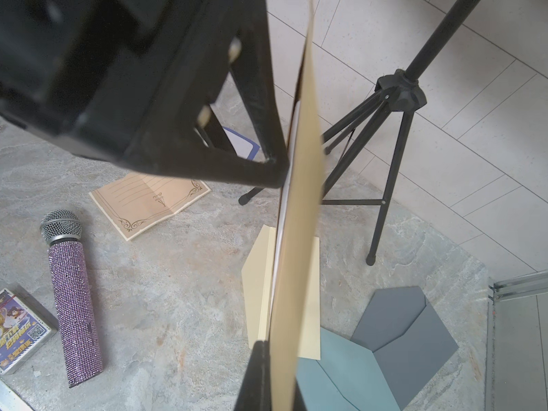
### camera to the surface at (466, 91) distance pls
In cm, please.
Close to 44.2 centimetres.

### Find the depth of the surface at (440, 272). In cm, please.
56.8 centimetres from the camera.

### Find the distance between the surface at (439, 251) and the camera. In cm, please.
Its depth is about 60.1 centimetres.

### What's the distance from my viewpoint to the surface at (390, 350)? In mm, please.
433 millimetres, roughly.

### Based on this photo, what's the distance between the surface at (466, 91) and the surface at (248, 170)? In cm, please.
I get 52.5 centimetres.

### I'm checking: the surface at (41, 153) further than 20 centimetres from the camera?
Yes.

